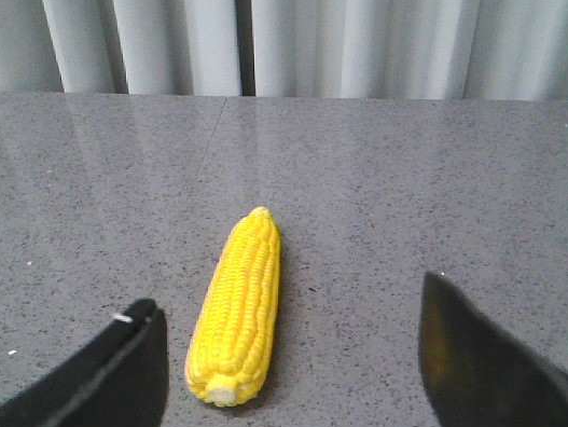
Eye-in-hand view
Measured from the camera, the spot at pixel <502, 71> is 0.689 m away.
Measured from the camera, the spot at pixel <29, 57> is 0.720 m away.
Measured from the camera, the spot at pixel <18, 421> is 0.072 m away.
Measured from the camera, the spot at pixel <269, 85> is 0.714 m away.
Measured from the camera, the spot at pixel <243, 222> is 0.419 m away.
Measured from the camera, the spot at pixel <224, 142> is 0.606 m away.
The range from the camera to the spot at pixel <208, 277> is 0.428 m.
